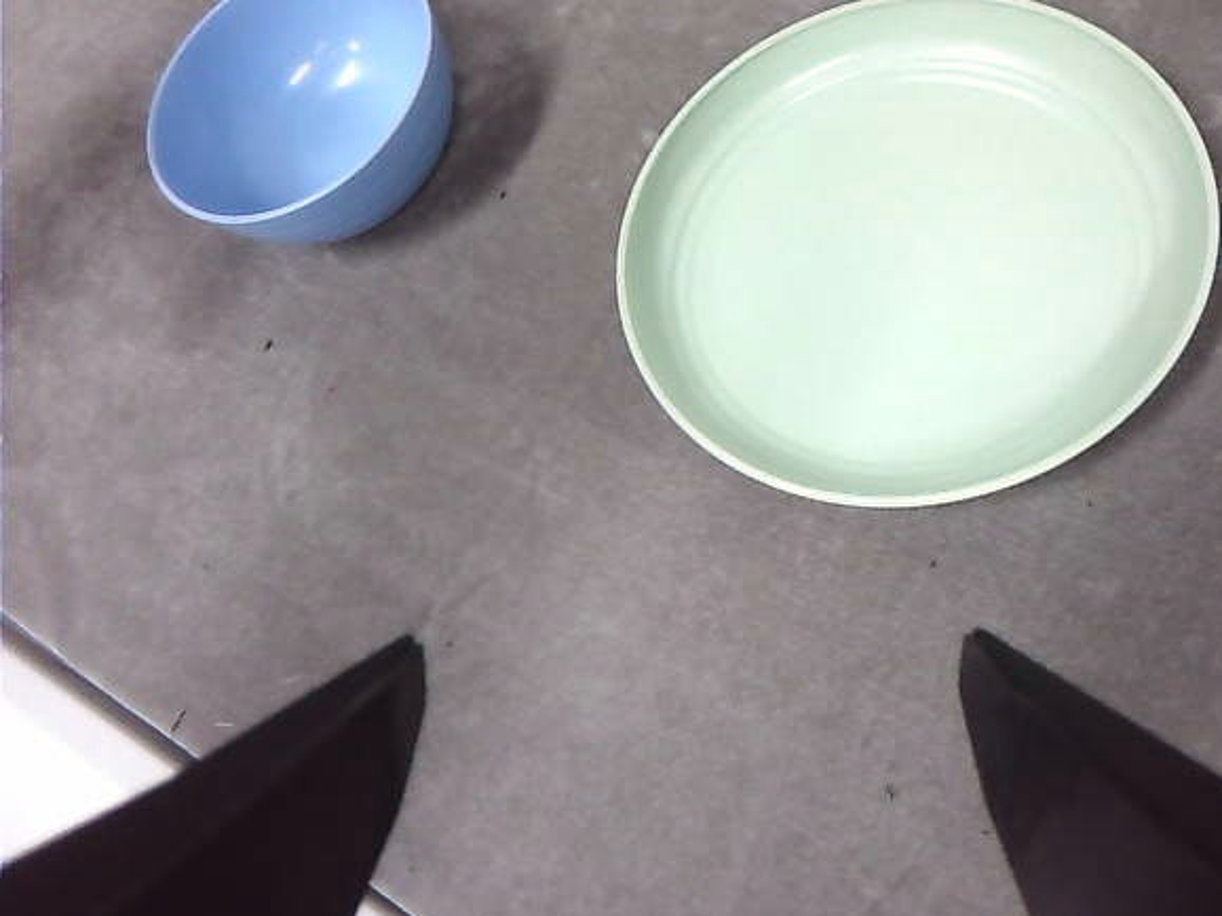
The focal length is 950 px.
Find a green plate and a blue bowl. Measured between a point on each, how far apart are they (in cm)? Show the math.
Green plate: at (919, 247), depth ≈ 35.0 cm
Blue bowl: at (302, 93), depth ≈ 44.7 cm
Offset in the image plane ≈ 28.0 cm
Depth offset = 44.7 − 35.0 = 9.7 cm
Distance = √(offset in the image plane² + depth offset²) = √(28.0² + 9.7²) = 29.6 cm
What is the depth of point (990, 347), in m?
0.328
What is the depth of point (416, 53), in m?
0.424
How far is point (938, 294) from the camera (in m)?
0.341
